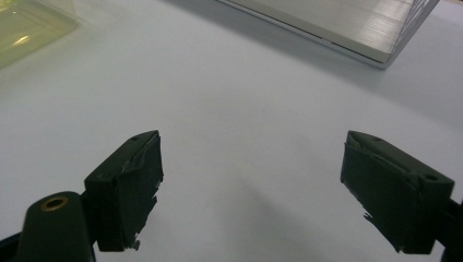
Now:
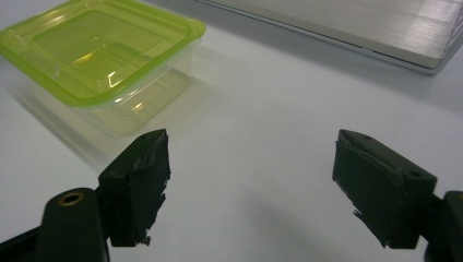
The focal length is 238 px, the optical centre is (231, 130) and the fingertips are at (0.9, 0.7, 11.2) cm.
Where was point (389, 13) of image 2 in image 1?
[349, 7]
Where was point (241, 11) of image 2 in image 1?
out of view
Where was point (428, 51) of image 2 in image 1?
[380, 46]
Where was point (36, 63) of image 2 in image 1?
out of view
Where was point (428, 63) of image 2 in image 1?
[380, 58]
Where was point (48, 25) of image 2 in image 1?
out of view
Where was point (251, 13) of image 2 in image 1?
out of view
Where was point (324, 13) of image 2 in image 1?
[288, 2]
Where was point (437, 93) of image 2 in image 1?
[387, 87]
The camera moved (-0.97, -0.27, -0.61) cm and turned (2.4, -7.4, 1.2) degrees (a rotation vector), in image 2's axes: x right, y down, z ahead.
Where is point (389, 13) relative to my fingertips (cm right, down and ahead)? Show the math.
Same point in image 1: (349, 7)
Lens distortion: small
With the camera's turn undone = (349, 7) rotated by (-2.4, 7.4, -1.2) degrees = (384, 8)
Disparity in x = 384 - 389 = -5 px, too small to triangulate
Depth ≈ 25.7 cm
Right of the camera ≈ 17.3 cm
Down from the camera ≈ -12.8 cm
From the fingertips = (right, down, depth) - fingertips = (17.3, -12.8, 25.7) - (0.9, 0.7, 11.2) = (16.4, -13.5, 14.5) cm
Would the fingertips close on that exact spot? no
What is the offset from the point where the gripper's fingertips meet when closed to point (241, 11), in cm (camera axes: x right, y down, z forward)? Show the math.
Same point in image 1: out of view, so can't triangulate
Depth ≈ 29.0 cm
Right of the camera = (x - centre x) × depth / focal length = (241 - 231) × 29.0 / 238 = 1.2 cm
Down from the camera = (y - centre y) × depth / focal length = (11 - 130) × 29.0 / 238 = -14.5 cm
From the fingertips = (right, down, depth) - fingertips = (1.2, -14.5, 29.0) - (0.9, 0.7, 11.2) = (0.3, -15.2, 17.8) cm
Would the fingertips close on that exact spot? no
